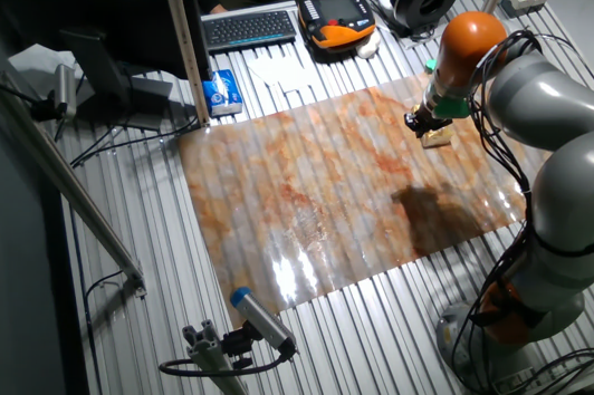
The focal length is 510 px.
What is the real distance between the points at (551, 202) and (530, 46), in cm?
38.4
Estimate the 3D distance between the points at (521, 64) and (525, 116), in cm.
9.8
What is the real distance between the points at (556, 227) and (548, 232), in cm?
3.4
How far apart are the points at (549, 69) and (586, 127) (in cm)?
11.7
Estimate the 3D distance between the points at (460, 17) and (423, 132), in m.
0.413
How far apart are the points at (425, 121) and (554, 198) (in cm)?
57.6
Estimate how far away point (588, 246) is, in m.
0.764
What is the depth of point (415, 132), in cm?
132.1
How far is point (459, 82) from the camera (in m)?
1.023
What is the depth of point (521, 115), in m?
0.818
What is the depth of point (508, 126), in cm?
84.9
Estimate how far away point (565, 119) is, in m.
0.793
